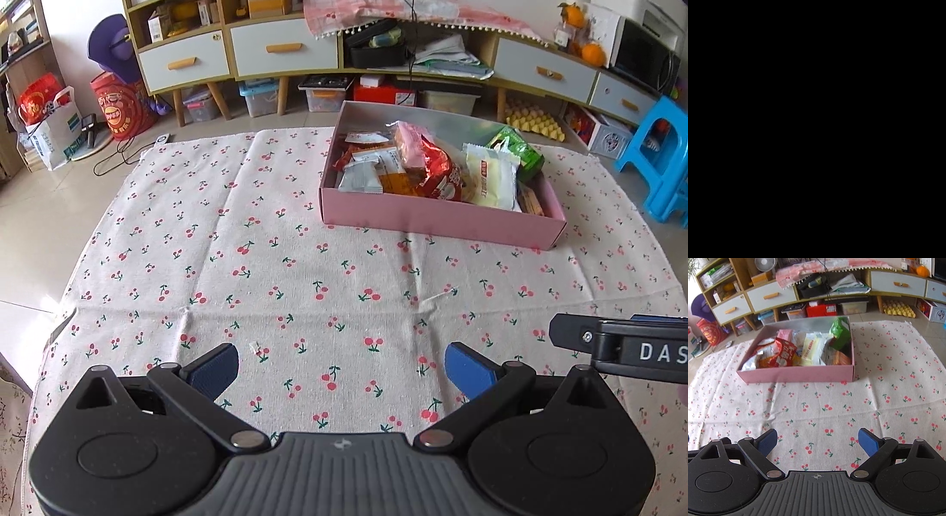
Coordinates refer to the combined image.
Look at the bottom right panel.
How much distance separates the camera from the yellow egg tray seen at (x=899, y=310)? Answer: 99.1 cm.
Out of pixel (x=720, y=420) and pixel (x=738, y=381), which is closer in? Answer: Pixel (x=720, y=420).
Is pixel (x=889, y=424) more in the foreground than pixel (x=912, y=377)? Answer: Yes.
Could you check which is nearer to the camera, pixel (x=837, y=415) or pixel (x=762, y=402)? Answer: Pixel (x=837, y=415).
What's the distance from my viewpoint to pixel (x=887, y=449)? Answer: 7.3 cm.
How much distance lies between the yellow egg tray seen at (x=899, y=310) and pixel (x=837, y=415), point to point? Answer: 121.0 cm.
